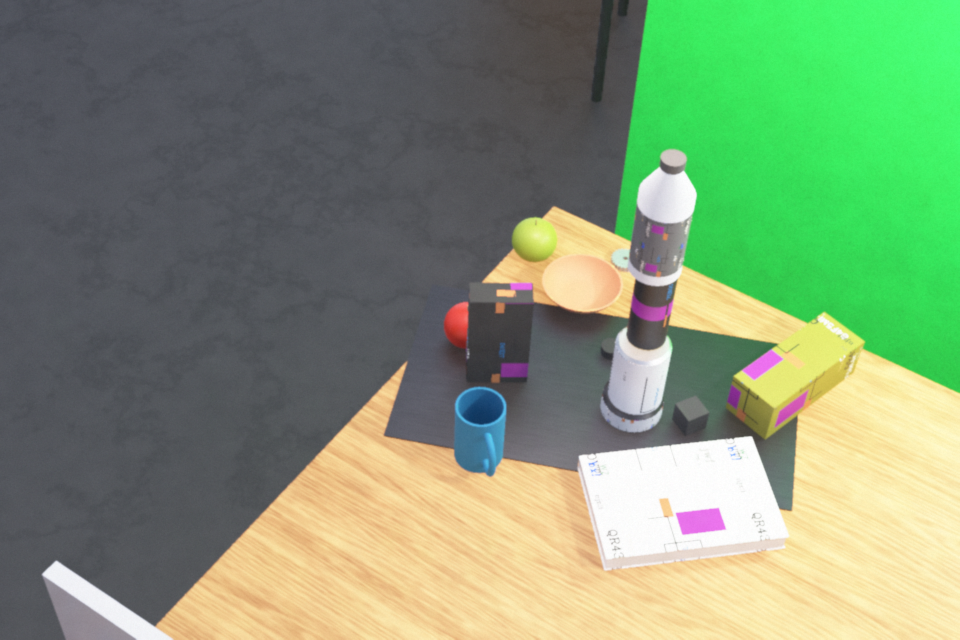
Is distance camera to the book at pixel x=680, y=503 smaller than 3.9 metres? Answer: yes
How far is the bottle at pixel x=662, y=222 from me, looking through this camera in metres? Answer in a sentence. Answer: The depth is 1.62 metres.
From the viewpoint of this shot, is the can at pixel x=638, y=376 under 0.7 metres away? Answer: no
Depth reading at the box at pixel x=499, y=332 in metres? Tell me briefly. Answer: Roughly 1.87 metres from the viewpoint.
